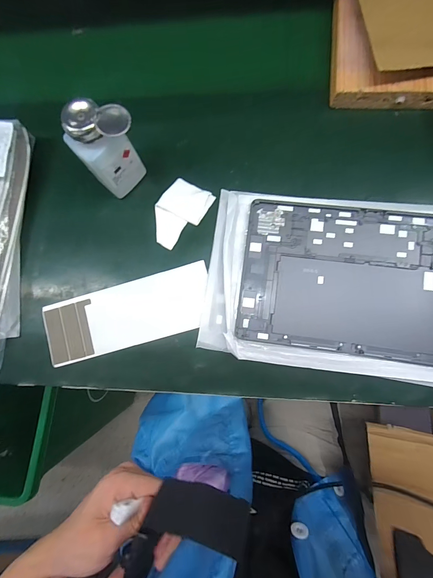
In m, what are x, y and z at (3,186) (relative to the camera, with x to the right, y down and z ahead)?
(-0.272, -0.131, 0.357)

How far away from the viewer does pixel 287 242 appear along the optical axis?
1.101ft

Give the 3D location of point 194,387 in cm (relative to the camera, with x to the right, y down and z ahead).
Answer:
(-2.7, 11.9, 33.3)

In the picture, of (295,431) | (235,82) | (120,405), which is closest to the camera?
(235,82)

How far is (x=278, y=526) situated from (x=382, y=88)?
544mm

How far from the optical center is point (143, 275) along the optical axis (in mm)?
359

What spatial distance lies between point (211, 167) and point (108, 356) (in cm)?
27.6

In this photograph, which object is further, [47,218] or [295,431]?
[295,431]

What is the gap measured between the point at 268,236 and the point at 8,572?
16.20 inches

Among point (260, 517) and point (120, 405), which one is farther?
point (120, 405)

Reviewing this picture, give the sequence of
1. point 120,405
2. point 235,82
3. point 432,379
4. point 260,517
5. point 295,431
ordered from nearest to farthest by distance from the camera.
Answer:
point 432,379 → point 260,517 → point 235,82 → point 295,431 → point 120,405

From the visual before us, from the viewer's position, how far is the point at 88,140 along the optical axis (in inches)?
11.36

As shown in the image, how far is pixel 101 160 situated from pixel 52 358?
0.24 meters

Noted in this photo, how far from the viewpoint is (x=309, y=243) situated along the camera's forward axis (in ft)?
1.10

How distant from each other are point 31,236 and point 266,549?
48.4 centimetres

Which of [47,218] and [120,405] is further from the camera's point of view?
[120,405]

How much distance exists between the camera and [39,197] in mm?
373

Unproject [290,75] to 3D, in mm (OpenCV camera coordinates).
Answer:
(100, -289, 394)

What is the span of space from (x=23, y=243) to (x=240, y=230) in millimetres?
286

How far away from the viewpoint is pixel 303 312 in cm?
32.4

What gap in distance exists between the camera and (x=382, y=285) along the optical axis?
1.058ft

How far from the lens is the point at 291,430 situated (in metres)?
0.46

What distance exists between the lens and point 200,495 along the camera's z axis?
0.609ft
